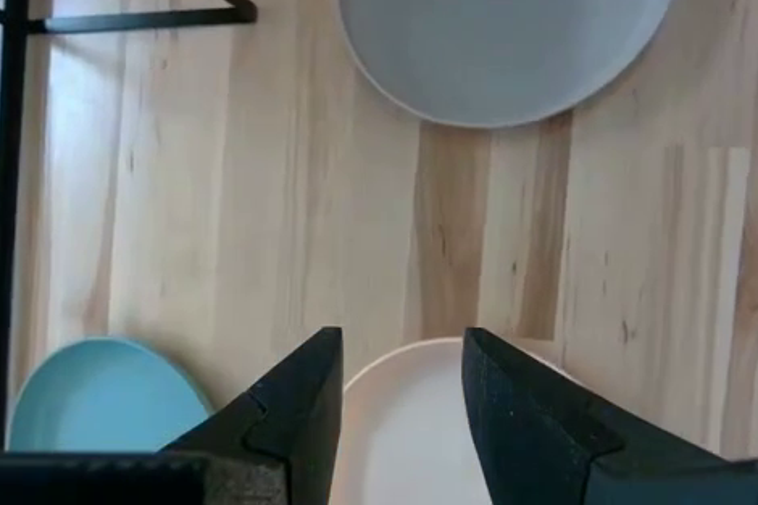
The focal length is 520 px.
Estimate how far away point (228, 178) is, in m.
0.36
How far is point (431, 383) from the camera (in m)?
0.32
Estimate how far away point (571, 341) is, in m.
0.30
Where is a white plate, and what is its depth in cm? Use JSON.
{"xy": [489, 44], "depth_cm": 30.9}
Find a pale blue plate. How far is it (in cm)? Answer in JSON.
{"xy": [108, 400], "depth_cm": 38.9}
